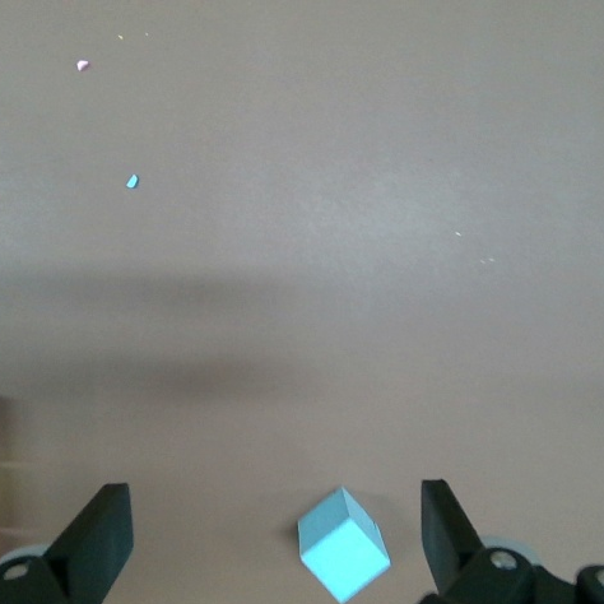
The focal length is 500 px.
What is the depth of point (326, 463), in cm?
48.7
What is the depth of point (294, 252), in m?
0.46
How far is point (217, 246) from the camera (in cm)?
45.9
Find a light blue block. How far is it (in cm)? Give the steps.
Location: (342, 548)
Opposite edges: (312, 510), (370, 580)
Span in the image = √((370 - 312)² + (580 - 510)²) = 91 px
True span ≈ 8.0 cm
Depth = focal length · true span / span in the image = 500 · 8.0 / 91 = 44.0 cm
